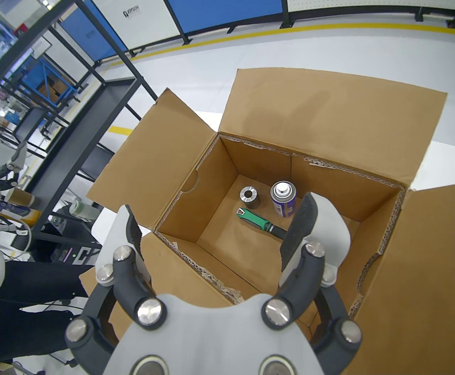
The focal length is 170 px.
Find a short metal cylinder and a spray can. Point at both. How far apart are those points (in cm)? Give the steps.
Short metal cylinder: pixel (251, 195), depth ≈ 39.5 cm
Spray can: pixel (283, 199), depth ≈ 30.6 cm
Offset across the image ≈ 4.3 cm
Depth offset = 39.5 − 30.6 = 8.9 cm
Total distance = √(offset across the image² + depth offset²) = √(4.3² + 8.9²) = 9.9 cm
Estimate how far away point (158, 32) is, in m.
2.41
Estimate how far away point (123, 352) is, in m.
0.05
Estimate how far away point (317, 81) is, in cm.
24.4
